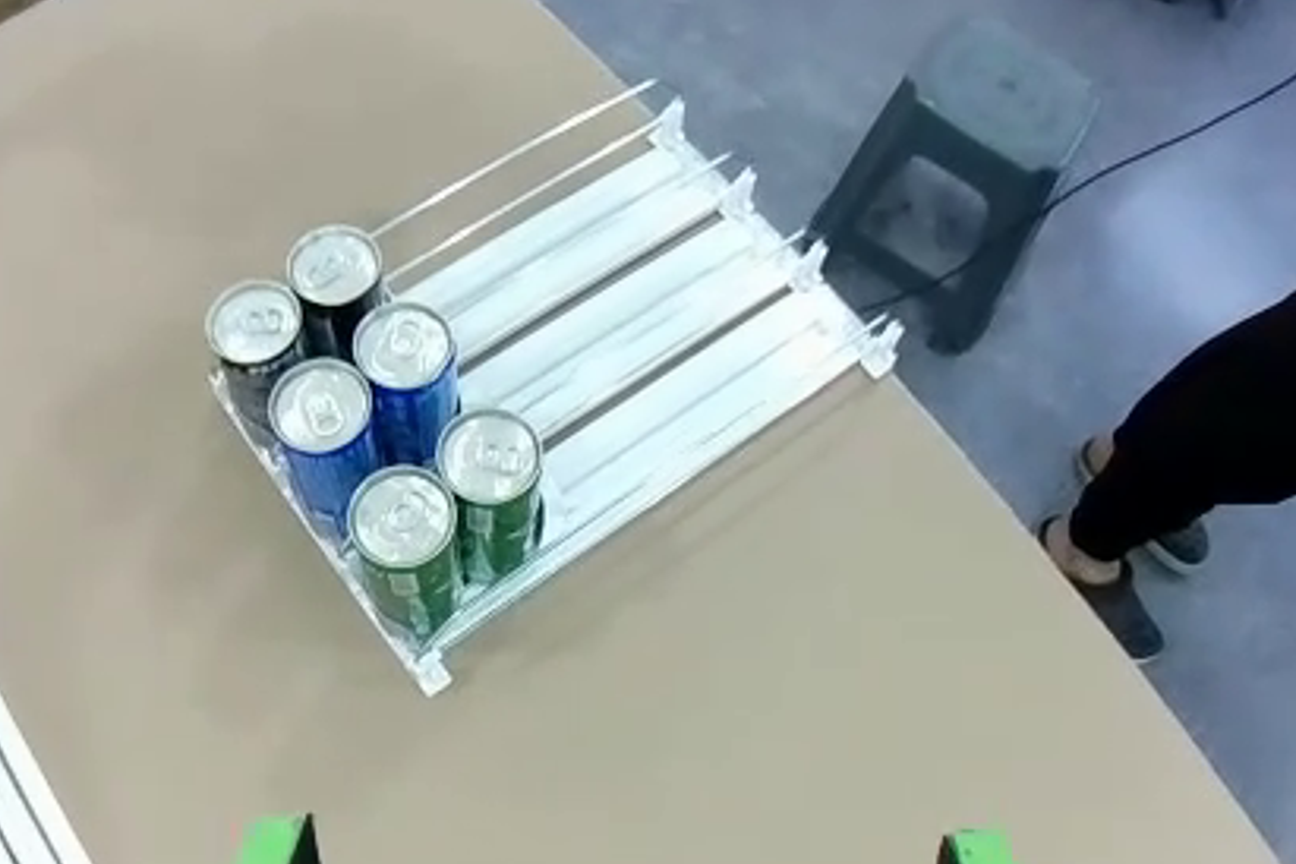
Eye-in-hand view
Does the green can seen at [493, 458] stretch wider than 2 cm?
Yes
